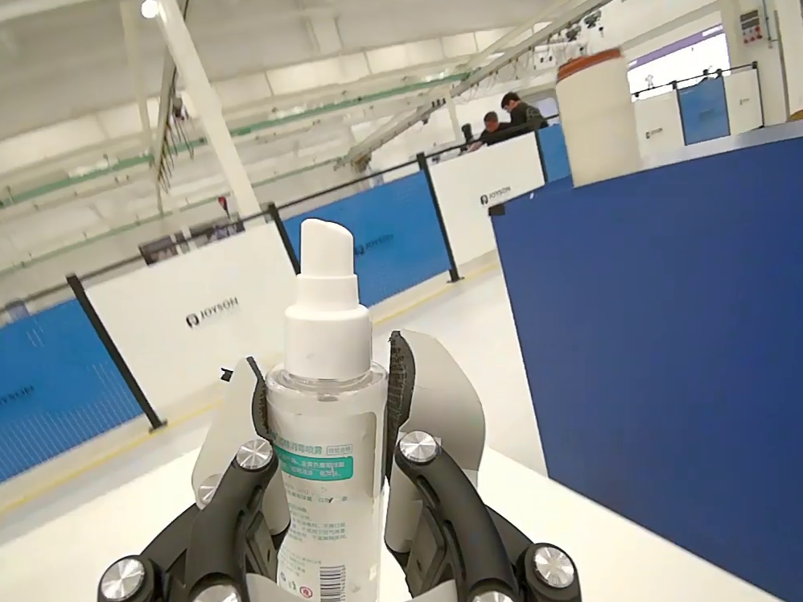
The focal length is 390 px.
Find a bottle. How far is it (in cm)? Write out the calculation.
Pixel: (325, 395)
Endpoints: (268, 411), (384, 415)
Size in the image = √((384 − 268)² + (415 − 411)²) = 116 px
Actual size ≈ 3.2 cm
Depth = focal length × actual size / size in the image = 390 × 3.2 / 116 = 10.8 cm
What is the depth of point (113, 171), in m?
4.234
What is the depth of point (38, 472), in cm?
243.0
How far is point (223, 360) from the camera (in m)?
2.847
